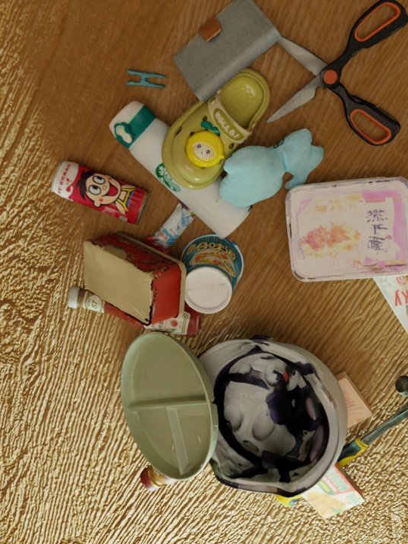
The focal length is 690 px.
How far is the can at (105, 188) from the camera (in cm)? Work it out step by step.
Edges: (54, 175), (143, 209)
Actual span across the view: about 13.7 cm
Apparent span = sqrt((143 - 54)^2 + (209 - 175)^2) = 95 px
Distance = focal length * actual span / apparent span = 690 * 13.7 / 95 = 99.5 cm
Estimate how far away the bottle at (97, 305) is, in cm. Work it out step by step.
Edges: (67, 298), (199, 326)
Actual span across the view: about 20.6 cm
Apparent span = sqrt((199 - 67)^2 + (326 - 298)^2) = 135 px
Distance = focal length * actual span / apparent span = 690 * 20.6 / 135 = 105.3 cm
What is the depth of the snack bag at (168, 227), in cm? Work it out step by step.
Edges: (189, 209), (153, 247)
Actual span across the view: about 7.8 cm
Apparent span = sqrt((189 - 153)^2 + (247 - 209)^2) = 52 px
Distance = focal length * actual span / apparent span = 690 * 7.8 / 52 = 103.5 cm
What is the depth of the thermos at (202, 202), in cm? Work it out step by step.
Edges: (120, 110), (235, 228)
Actual span across the view: about 23.1 cm
Apparent span = sqrt((235 - 120)^2 + (228 - 110)^2) = 165 px
Distance = focal length * actual span / apparent span = 690 * 23.1 / 165 = 96.6 cm
